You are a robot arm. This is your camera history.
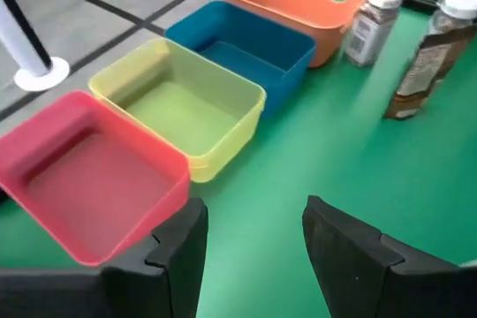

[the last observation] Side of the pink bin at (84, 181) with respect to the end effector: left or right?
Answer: left
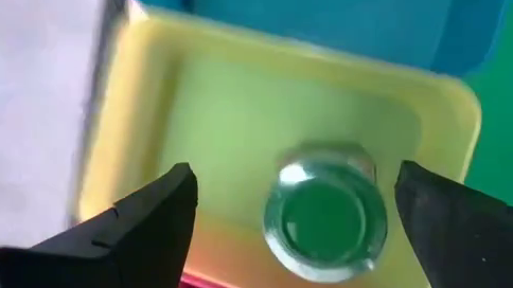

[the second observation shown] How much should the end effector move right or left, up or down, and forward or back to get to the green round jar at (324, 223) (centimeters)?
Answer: 1.1 right; 1.8 down; 0.2 forward
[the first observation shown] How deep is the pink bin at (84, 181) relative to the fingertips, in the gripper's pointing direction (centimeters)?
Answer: 21.0
